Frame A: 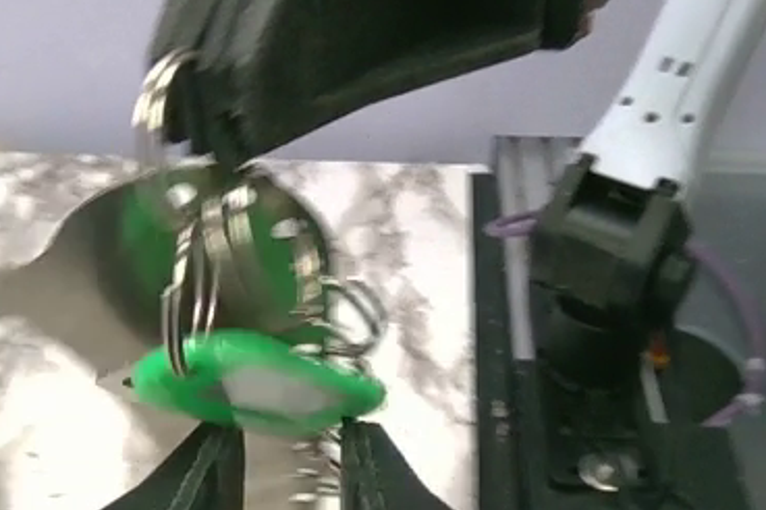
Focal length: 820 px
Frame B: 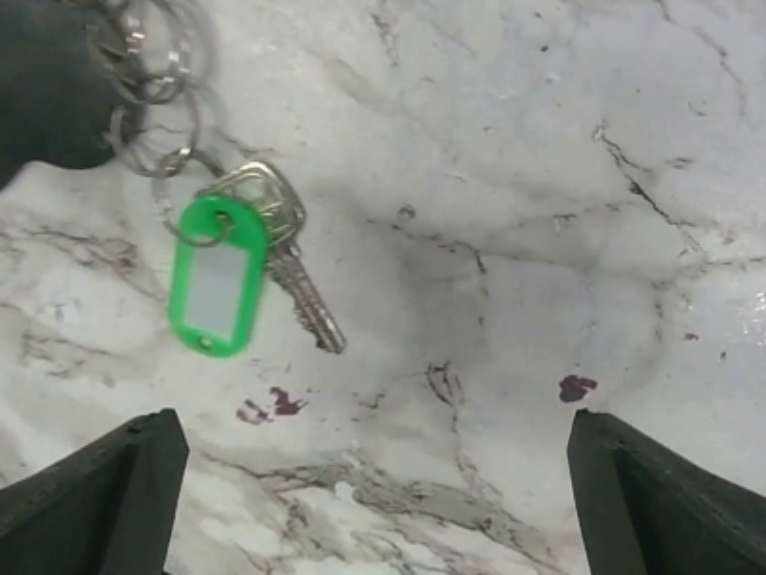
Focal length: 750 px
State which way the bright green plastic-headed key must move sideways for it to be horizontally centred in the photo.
right
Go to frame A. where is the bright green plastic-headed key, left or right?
left
